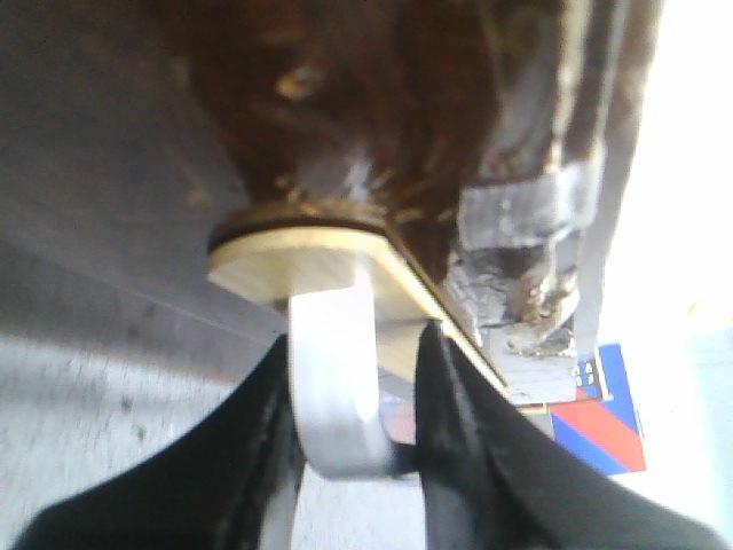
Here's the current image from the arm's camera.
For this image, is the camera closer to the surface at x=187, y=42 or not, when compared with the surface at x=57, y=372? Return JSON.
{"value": true}

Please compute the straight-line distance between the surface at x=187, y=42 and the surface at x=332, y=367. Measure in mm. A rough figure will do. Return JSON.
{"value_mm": 56}

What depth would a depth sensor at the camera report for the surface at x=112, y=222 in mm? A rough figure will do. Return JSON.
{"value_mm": 87}

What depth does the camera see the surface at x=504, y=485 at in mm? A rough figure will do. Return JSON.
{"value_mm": 69}

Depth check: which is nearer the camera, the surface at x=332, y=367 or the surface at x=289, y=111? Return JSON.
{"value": "surface at x=289, y=111"}

